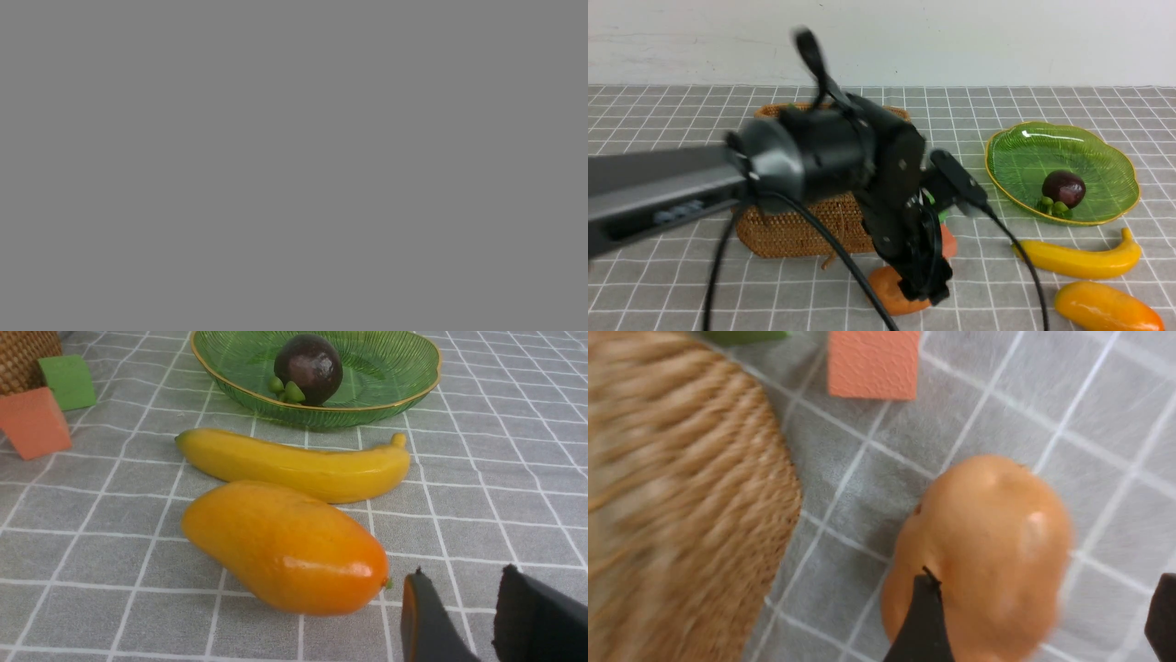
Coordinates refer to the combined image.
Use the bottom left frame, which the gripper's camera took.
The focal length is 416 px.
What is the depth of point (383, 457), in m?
0.30
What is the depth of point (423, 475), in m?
0.34
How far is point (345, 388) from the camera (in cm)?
43.3
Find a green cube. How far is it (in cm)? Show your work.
Pixel: (69, 381)
Endpoints: (61, 356), (74, 408)
Apparent size = √((74 - 61)² + (408 - 356)²) = 54 px
Actual size ≈ 4.4 cm
Depth = focal length × actual size / apparent size = 416 × 4.4 / 54 = 33.9 cm
